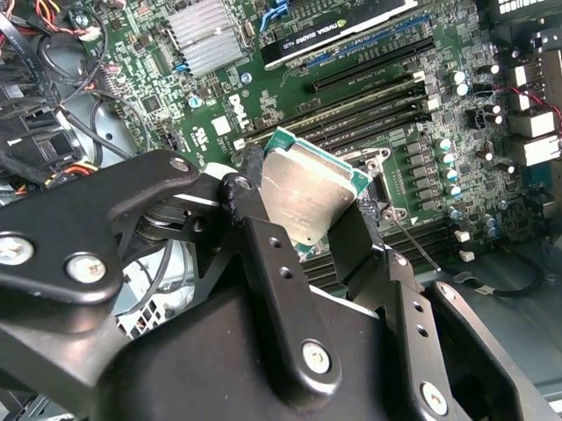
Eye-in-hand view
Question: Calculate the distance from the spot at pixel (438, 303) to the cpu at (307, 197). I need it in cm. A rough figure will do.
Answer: ~6 centimeters.

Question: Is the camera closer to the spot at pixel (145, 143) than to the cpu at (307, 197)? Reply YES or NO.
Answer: NO.

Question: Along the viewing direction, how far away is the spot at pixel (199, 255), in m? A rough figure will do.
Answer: ~0.11 meters.

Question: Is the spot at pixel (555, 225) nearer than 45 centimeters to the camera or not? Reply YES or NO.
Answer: YES.

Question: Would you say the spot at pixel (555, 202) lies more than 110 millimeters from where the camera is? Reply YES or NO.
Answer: YES.

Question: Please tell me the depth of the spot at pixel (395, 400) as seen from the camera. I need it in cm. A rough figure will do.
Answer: ~7 centimeters.

